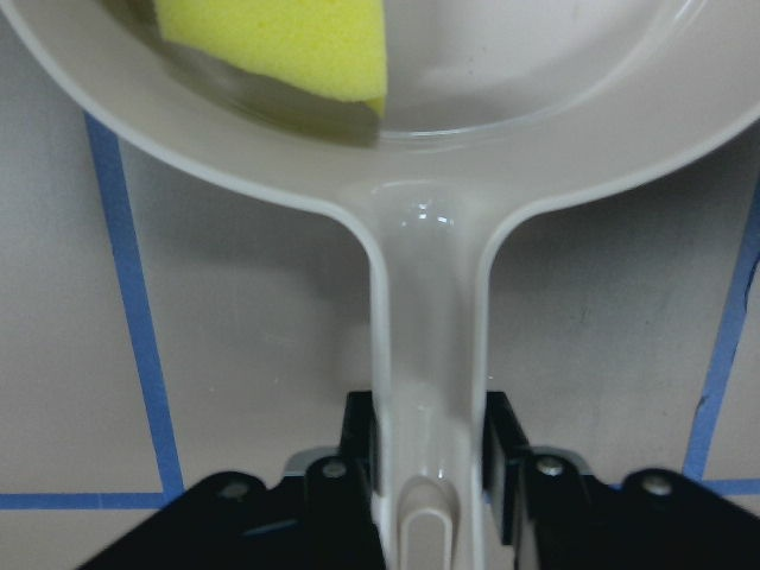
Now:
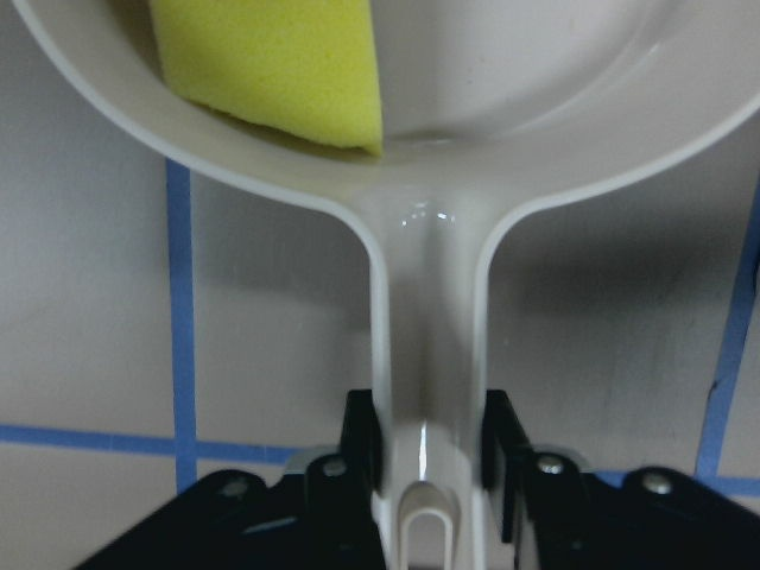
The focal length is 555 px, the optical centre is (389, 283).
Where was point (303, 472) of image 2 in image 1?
on the gripper
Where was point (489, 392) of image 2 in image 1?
on the gripper
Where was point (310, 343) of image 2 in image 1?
[292, 390]
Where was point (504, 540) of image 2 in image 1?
on the gripper
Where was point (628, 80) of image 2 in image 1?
[616, 131]
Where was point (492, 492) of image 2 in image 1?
on the gripper
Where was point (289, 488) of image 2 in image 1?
on the gripper
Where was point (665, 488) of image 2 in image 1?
on the gripper
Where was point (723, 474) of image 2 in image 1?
[709, 477]
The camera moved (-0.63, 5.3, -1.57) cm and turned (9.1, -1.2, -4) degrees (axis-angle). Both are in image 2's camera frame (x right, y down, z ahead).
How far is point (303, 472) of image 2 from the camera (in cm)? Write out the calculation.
Same point in image 1: it moves with the camera, so can't triangulate
Estimated depth ≈ 10.8 cm
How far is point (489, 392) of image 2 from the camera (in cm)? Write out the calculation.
Same point in image 1: it moves with the camera, so can't triangulate
Estimated depth ≈ 14.9 cm
